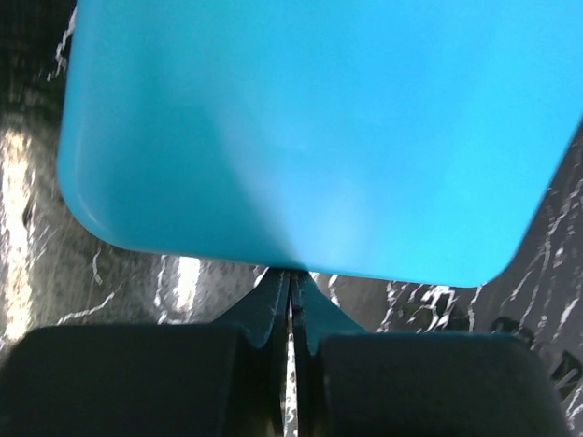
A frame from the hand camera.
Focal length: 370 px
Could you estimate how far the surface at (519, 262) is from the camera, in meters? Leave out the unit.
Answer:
0.290
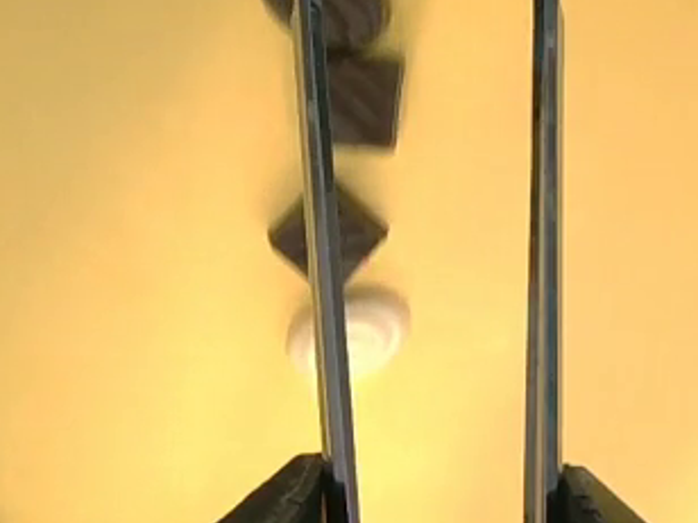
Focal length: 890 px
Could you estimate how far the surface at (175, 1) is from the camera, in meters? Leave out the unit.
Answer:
0.256
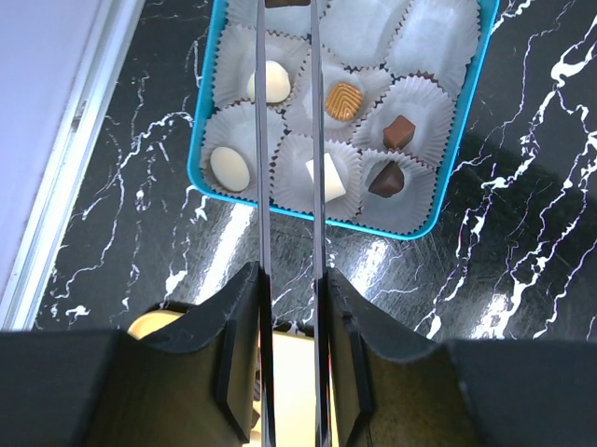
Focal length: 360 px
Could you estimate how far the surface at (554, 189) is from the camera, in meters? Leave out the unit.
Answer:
0.304
